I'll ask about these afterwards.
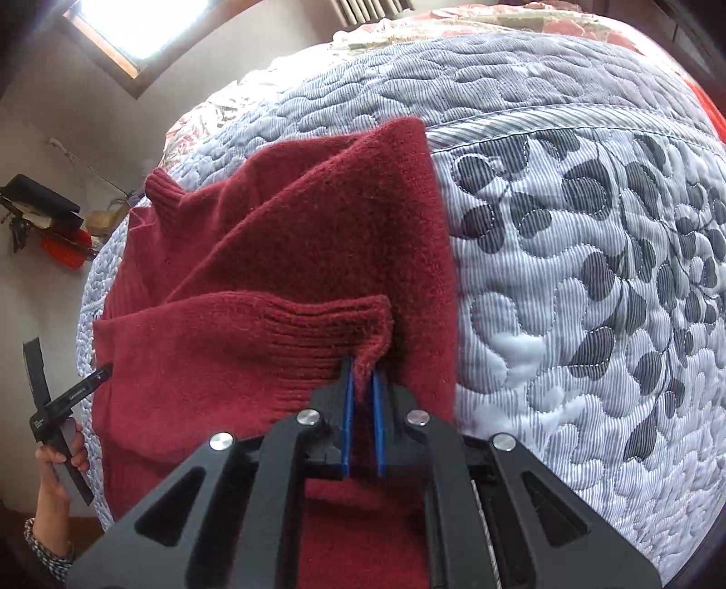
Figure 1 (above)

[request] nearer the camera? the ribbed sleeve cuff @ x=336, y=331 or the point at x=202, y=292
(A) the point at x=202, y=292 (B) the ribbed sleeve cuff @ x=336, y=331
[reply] B
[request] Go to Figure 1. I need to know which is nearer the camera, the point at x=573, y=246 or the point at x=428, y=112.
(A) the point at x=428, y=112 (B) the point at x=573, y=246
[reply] B
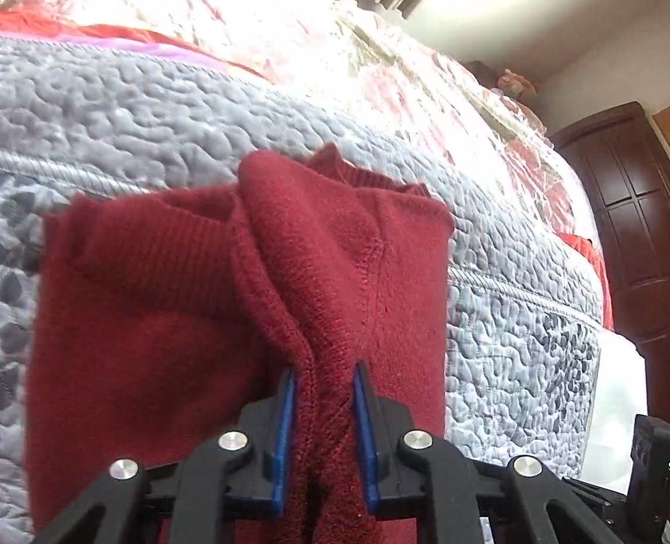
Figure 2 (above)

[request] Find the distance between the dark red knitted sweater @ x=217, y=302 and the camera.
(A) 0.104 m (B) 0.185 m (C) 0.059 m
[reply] B
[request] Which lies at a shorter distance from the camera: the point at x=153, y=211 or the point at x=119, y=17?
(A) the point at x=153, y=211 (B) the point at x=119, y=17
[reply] A
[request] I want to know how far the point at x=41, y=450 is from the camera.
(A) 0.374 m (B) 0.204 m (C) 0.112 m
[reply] C
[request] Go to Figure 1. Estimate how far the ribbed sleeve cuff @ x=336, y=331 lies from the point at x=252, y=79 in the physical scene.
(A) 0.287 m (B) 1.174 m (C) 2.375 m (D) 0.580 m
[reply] B
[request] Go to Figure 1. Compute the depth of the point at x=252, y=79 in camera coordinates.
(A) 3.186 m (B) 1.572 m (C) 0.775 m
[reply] C
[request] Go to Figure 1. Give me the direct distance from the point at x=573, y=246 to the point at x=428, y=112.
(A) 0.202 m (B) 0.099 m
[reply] B
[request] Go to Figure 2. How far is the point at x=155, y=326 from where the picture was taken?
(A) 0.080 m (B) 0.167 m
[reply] B
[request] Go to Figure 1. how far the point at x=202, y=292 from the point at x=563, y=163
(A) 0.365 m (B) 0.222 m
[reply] B
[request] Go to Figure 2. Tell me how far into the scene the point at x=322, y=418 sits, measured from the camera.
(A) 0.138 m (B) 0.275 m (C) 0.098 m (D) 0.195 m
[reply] C
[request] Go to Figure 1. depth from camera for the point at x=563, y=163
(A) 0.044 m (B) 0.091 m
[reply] B
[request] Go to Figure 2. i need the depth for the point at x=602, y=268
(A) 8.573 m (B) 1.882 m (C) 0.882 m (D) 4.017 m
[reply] C
